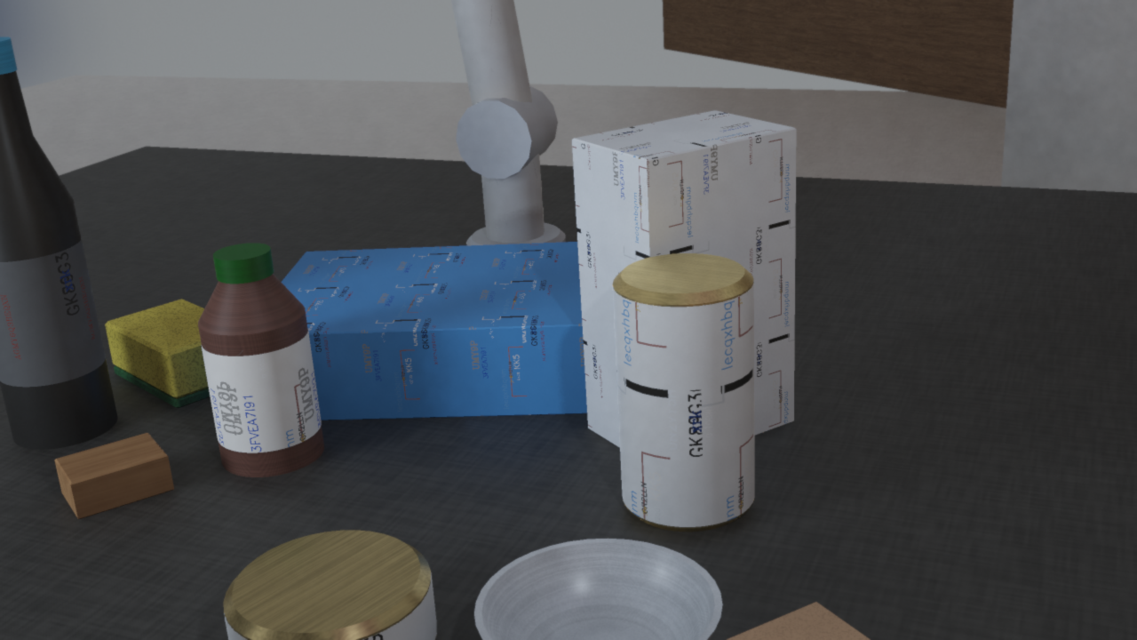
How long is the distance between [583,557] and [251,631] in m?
0.142

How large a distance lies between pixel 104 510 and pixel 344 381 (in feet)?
0.496

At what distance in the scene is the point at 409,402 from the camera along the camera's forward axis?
73.7 cm

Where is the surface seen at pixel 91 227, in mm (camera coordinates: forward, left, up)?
(1184, 452, 88)

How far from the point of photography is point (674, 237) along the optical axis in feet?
2.047

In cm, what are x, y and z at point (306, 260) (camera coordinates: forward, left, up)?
(85.7, 18.0, 4.0)

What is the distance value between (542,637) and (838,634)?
0.431ft

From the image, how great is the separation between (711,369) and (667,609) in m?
0.111

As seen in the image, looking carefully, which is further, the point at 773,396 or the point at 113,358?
the point at 113,358

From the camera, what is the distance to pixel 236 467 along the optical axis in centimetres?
68.3

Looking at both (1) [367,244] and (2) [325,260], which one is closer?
(2) [325,260]

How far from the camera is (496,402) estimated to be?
73.4 centimetres

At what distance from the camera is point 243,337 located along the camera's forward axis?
2.141 feet

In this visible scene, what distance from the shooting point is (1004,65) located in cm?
439.3

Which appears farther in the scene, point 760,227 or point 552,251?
point 552,251

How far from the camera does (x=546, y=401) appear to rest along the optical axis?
28.81 inches

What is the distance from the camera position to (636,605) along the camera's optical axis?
0.532 meters
